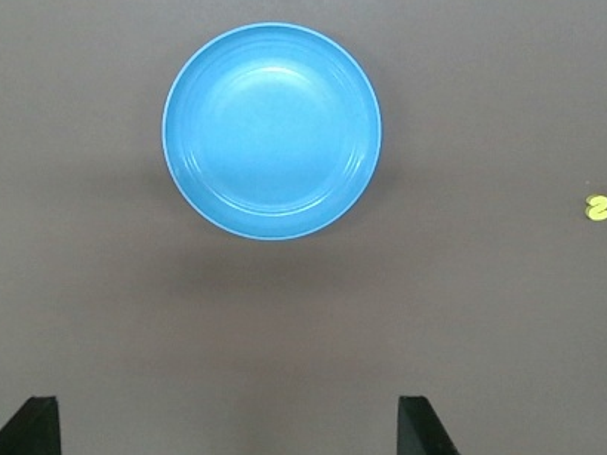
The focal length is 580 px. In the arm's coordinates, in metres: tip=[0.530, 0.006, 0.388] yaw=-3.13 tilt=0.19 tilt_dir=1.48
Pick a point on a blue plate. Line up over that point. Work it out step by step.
Blue plate: at (273, 129)
Going straight down, the gripper lands at: (262, 146)
Gap right in the picture ≈ 0.010 m
Gap up in the picture ≈ 0.016 m
Picture right, in the arm's axes = (cos(yaw), sin(yaw)) = (cos(-3.13), sin(-3.13)) = (-1.000, -0.012)
Picture up, in the arm's axes = (-sin(yaw), cos(yaw)) = (0.012, -1.000)
Move = gap right * picture right + gap up * picture up = 0.010 * (-1.000, -0.012) + 0.016 * (0.012, -1.000) = (-0.010, -0.016) m
New position = tip + move = (0.530, 0.006) + (-0.010, -0.016) = (0.520, -0.010) m
Length of the move = sqrt((-0.010)^2 + (-0.016)^2) = 0.019 m
Lined up already (within 0.02 m)? 0.019 < 0.02, so yes
